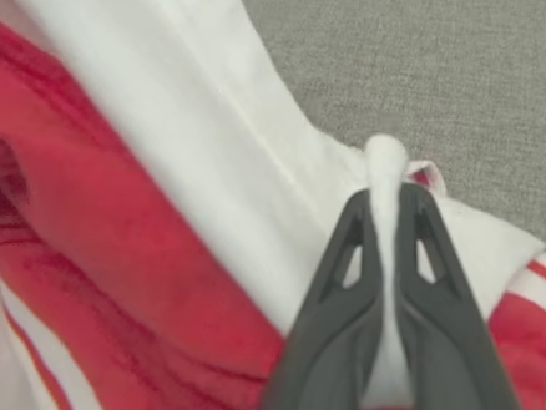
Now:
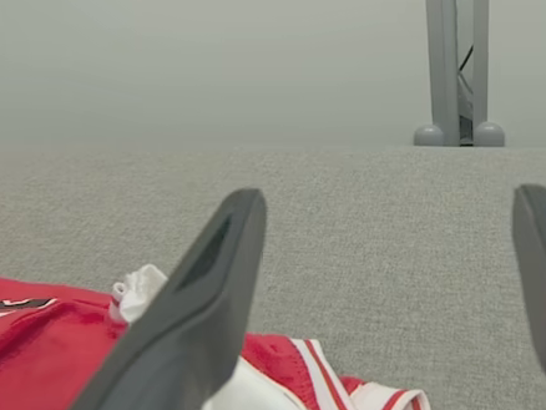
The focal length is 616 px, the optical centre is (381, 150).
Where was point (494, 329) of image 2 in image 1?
out of view
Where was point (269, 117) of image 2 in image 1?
out of view
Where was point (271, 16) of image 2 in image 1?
out of view
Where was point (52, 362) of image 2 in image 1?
out of view
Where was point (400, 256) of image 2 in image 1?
out of view
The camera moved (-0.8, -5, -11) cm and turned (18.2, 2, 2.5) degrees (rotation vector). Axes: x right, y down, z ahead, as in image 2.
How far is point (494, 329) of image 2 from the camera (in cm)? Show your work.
Match in image 1: out of view, so can't triangulate
Estimated depth: about 30.2 cm
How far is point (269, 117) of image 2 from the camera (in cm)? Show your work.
Match in image 1: out of view, so can't triangulate
Estimated depth: about 81.9 cm
